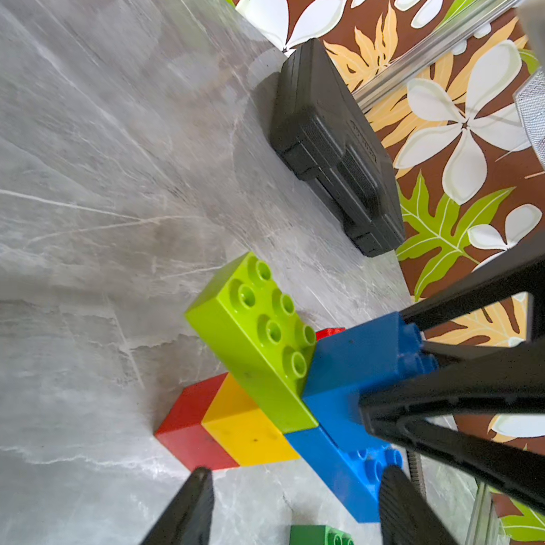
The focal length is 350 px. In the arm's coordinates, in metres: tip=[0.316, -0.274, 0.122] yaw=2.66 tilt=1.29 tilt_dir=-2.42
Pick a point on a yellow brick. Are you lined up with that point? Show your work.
Yellow brick: pixel (248, 427)
Going straight down, the gripper lands at: (97, 517)
Gap right in the image ~ 0.026 m
Gap up in the image ~ 0.030 m
Image right, in the arm's axes = (cos(yaw), sin(yaw)) = (cos(2.66), sin(2.66)) = (-0.886, 0.463)
Image up, in the arm's axes = (-sin(yaw), cos(yaw)) = (-0.463, -0.886)
Move = gap right * image right + gap up * image up = 0.026 * (-0.886, 0.463) + 0.030 * (-0.463, -0.886) = (-0.037, -0.015) m
Goal = tip + move = (0.316, -0.274) + (-0.037, -0.015) = (0.279, -0.289) m
Distance to move = sqrt((-0.037)**2 + (-0.015)**2) = 0.040 m
Lined up (within 0.02 m)? 0.040 >= 0.02, so no
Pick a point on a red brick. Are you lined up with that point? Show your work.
Red brick: pixel (185, 421)
Going straight down, the gripper lands at: (97, 517)
Gap right in the image ~ 0.019 m
Gap up in the image ~ 0.039 m
Image right, in the arm's axes = (cos(yaw), sin(yaw)) = (cos(2.66), sin(2.66)) = (-0.886, 0.463)
Image up, in the arm's axes = (-sin(yaw), cos(yaw)) = (-0.463, -0.886)
Move = gap right * image right + gap up * image up = 0.019 * (-0.886, 0.463) + 0.039 * (-0.463, -0.886) = (-0.035, -0.026) m
Goal = tip + move = (0.316, -0.274) + (-0.035, -0.026) = (0.281, -0.300) m
Distance to move = sqrt((-0.035)**2 + (-0.026)**2) = 0.044 m
Lined up (within 0.02 m)? 0.044 >= 0.02, so no
